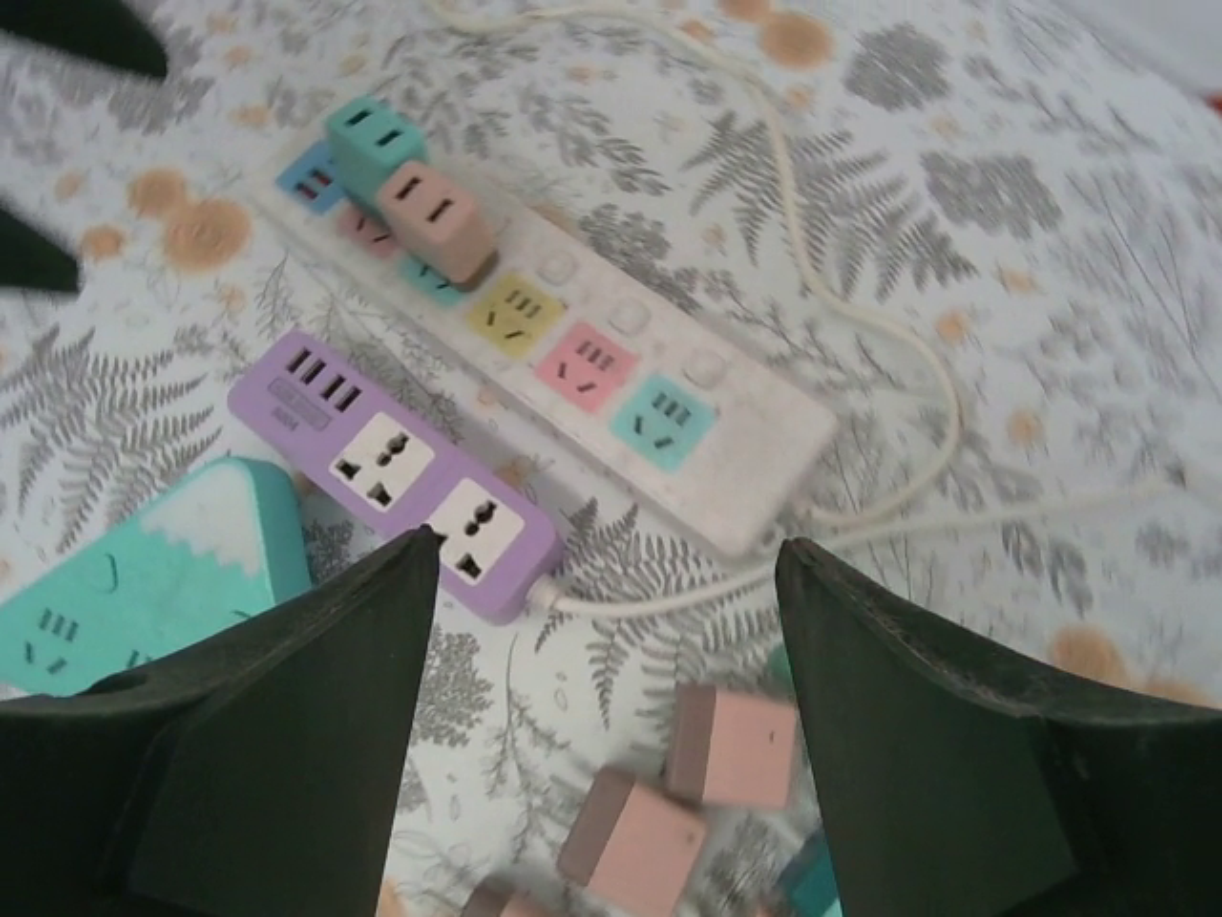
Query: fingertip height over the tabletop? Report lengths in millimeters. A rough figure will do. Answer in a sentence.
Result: The tips are 182mm up.
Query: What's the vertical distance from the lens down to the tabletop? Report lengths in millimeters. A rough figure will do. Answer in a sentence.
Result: The camera is at 329mm.
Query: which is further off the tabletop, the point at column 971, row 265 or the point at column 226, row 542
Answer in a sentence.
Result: It's the point at column 226, row 542.
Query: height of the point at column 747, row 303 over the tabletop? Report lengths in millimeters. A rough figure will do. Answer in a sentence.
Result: Its height is 0mm.
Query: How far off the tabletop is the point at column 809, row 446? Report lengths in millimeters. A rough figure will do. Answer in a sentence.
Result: Its height is 31mm.
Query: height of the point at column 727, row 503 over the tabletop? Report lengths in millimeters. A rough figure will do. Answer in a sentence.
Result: It's 31mm up.
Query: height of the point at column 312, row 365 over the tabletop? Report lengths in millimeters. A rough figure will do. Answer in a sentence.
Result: It's 30mm up.
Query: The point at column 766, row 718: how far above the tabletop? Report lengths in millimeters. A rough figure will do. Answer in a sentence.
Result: Its height is 26mm.
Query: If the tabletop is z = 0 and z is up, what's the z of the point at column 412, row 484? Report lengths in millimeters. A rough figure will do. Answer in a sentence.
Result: It's 31mm up.
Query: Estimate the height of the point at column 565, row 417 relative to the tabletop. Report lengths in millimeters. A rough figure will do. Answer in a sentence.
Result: Its height is 31mm.
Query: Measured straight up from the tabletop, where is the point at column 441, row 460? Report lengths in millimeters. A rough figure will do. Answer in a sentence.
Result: It's 30mm up.
